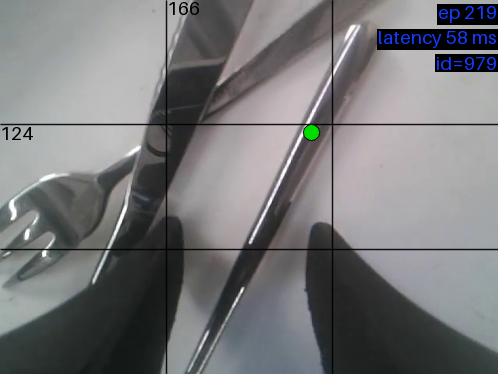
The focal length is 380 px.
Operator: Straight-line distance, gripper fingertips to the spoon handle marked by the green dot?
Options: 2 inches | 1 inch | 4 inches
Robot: 2 inches
